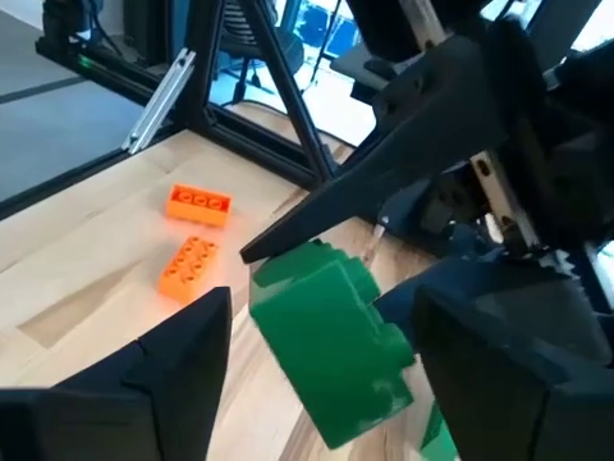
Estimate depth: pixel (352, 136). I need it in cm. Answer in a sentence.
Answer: Along the camera's viewing axis, pixel (352, 136) is 71.5 centimetres out.
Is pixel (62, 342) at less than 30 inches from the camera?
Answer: Yes.
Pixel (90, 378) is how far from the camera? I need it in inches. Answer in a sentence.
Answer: In this image, the depth of pixel (90, 378) is roughly 2.4 inches.
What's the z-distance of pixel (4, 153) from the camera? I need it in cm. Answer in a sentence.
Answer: Along the camera's viewing axis, pixel (4, 153) is 148.0 centimetres out.
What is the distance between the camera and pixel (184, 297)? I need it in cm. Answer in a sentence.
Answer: Pixel (184, 297) appears at a camera distance of 35.3 centimetres.
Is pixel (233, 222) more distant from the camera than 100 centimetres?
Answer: No.
